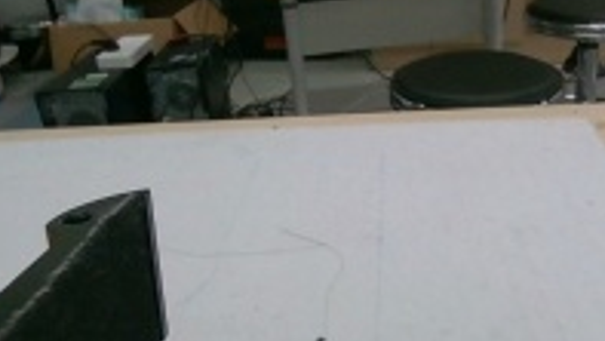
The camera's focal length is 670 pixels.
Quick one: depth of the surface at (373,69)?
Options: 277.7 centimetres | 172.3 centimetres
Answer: 277.7 centimetres
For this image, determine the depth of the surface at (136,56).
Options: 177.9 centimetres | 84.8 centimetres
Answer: 177.9 centimetres
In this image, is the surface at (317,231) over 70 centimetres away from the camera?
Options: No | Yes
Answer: No
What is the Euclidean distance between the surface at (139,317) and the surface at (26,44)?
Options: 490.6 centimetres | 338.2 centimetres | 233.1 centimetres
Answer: 338.2 centimetres
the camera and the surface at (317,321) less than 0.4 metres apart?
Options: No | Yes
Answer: Yes
